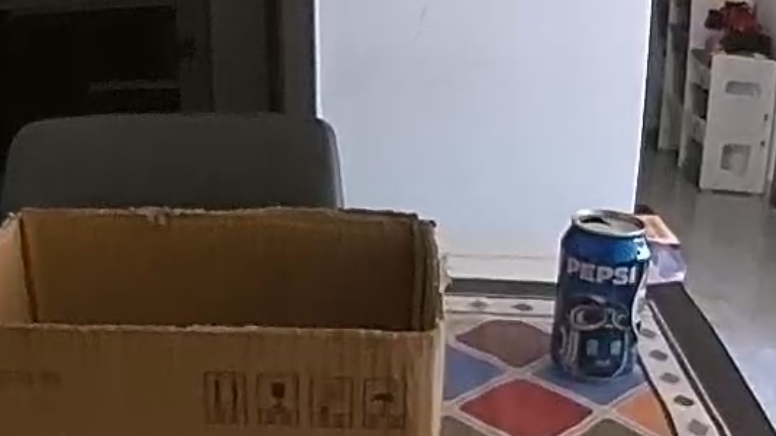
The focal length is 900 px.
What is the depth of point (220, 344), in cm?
34.8
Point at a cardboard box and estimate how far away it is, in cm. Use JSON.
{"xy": [178, 404], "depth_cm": 36.3}
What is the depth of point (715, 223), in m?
3.15
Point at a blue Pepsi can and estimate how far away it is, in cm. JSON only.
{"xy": [604, 248], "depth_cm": 56.7}
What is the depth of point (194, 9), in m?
1.75
